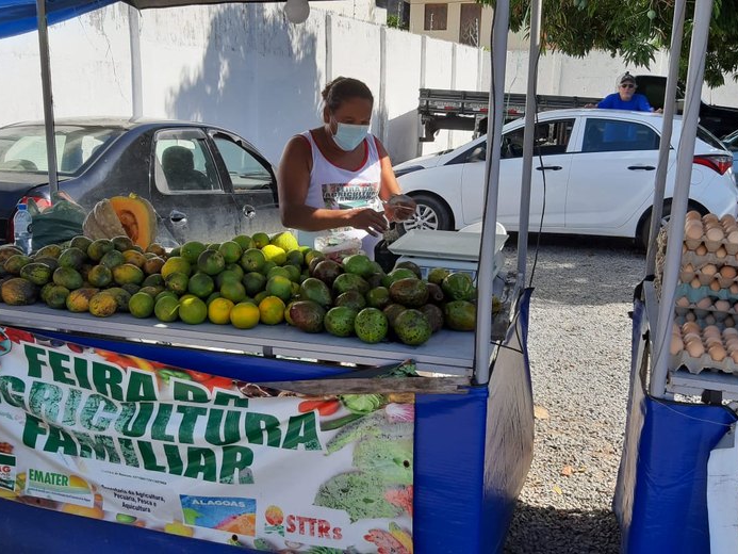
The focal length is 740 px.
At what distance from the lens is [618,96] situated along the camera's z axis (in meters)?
9.50

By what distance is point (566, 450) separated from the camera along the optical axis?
3.94m

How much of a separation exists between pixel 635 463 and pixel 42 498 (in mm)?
2034

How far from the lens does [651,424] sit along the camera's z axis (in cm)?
217

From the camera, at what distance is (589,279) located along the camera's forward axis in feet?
25.3

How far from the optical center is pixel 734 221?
2826mm

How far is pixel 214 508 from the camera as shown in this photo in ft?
7.94

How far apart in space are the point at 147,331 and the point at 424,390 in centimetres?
97

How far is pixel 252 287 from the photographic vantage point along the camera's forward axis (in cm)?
258

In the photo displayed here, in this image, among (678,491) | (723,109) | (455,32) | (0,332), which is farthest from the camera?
(455,32)

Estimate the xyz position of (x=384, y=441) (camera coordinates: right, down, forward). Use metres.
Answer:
(0.05, 0.50, 2.24)

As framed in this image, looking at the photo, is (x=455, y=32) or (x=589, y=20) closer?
(x=589, y=20)

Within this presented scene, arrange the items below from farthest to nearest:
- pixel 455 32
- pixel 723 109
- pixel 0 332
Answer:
pixel 455 32 > pixel 723 109 > pixel 0 332

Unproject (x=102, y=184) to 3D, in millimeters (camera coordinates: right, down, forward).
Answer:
(-1825, -632, 5094)

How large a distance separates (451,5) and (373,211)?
40.1 m

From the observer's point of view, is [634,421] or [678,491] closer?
[678,491]

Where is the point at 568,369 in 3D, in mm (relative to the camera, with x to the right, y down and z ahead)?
(1396, 645, 5149)

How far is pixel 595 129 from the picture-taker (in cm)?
854

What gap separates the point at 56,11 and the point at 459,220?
586cm

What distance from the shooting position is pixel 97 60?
8773 mm

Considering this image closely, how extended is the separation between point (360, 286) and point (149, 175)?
3441 mm

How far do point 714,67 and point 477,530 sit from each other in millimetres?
12635

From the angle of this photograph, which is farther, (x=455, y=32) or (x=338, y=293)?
(x=455, y=32)
